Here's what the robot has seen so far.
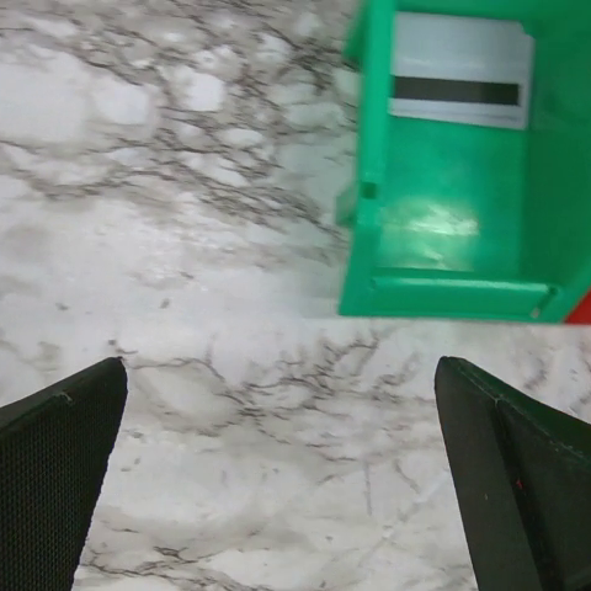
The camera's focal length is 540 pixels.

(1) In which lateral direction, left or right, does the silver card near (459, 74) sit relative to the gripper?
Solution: Right
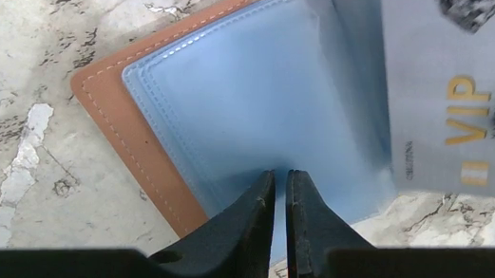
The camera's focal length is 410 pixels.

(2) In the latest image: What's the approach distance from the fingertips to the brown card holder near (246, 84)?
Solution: About 0.6 inches
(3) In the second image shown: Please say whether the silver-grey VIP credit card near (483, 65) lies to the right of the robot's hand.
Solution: Yes
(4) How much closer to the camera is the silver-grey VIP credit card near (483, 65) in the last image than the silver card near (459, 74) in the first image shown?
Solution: 7.2 inches
